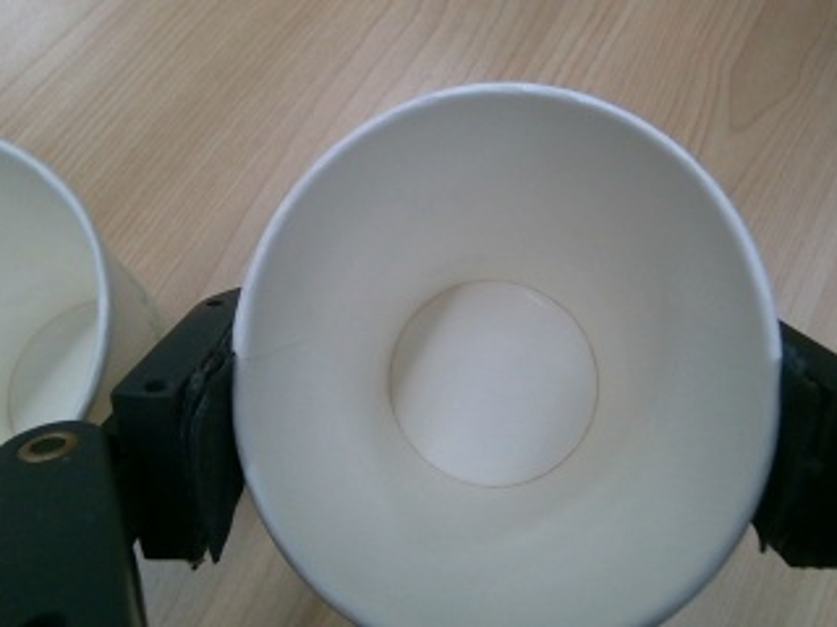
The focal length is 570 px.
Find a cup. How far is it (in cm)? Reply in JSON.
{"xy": [508, 343], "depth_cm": 13.7}
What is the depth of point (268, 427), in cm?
8.5
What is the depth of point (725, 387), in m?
0.083
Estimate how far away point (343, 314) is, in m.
0.103
